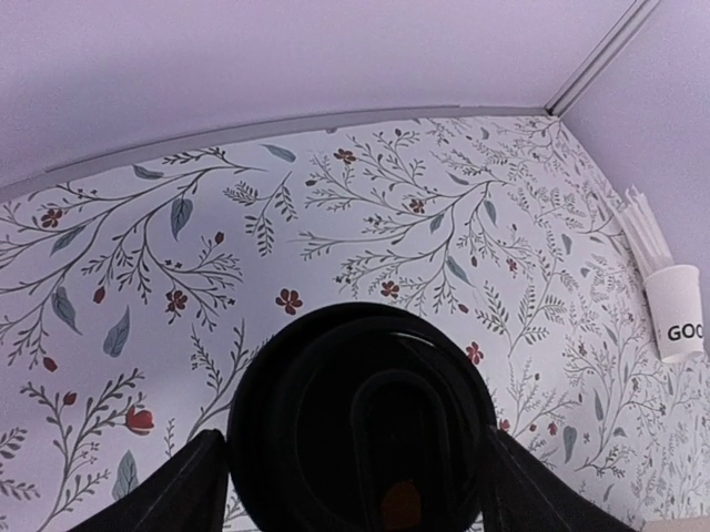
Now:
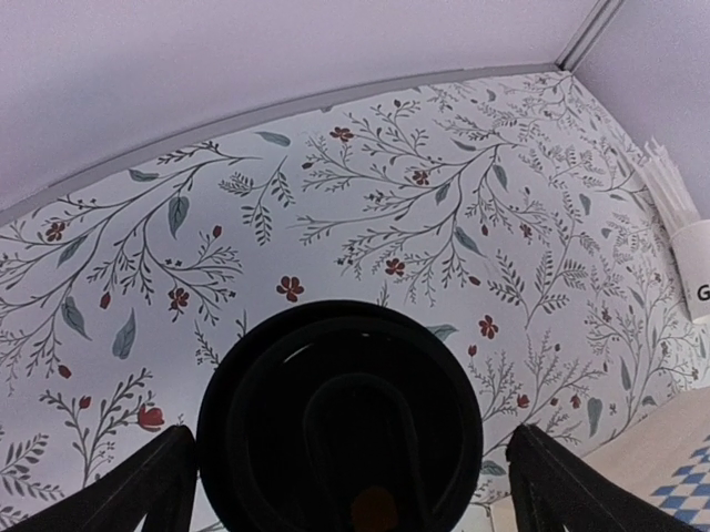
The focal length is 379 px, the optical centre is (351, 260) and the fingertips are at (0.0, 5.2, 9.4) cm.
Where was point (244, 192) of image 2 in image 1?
[248, 202]
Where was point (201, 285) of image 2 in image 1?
[200, 289]
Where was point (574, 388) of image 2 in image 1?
[551, 416]
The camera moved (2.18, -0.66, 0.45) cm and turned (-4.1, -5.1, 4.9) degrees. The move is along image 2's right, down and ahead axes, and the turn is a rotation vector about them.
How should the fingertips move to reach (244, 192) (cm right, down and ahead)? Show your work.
Same point in image 1: (248, 202)
Lens distortion: small
Without the rotation = (248, 202) rotated by (4.1, 5.1, -4.9) degrees = (277, 183)
Parallax in x = 277 − 244 = 33 px
Pixels from centre = 277 − 351 = -74 px
Depth = (focal length × move right − pixels from centre × move ahead) ÷ parallax = (379 × 2.18 − (-74) × 0.45) ÷ 33 = (826.22 − (-33.3)) ÷ 33 = 859.52 ÷ 33 = 26.0 cm
Right of the camera ≈ -7.6 cm
Down from the camera ≈ -4.9 cm
Offset = (right, down, depth) − fingertips = (-7.6, -4.9, 26.0) − (0.0, 5.2, 9.4) = (-7.6, -10.1, 16.6) cm
Would the fingertips close on that exact spot? no
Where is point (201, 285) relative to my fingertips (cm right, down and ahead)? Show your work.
Same point in image 1: (200, 289)
Lens distortion: small
Without the rotation = (200, 289) rotated by (4.1, 5.1, -4.9) degrees = (240, 272)
Parallax in x = 240 − 201 = 39 px
Pixels from centre = 240 − 351 = -111 px
Depth = (focal length × move right − pixels from centre × move ahead) ÷ parallax = (379 × 2.18 − (-111) × 0.45) ÷ 39 = (826.22 − (-49.95)) ÷ 39 = 876.17 ÷ 39 = 22.5 cm
Right of the camera ≈ -9.4 cm
Down from the camera ≈ 1.6 cm
Offset = (right, down, depth) − fingertips = (-9.4, 1.6, 22.5) − (0.0, 5.2, 9.4) = (-9.4, -3.6, 13.1) cm
Would the fingertips close on that exact spot? no
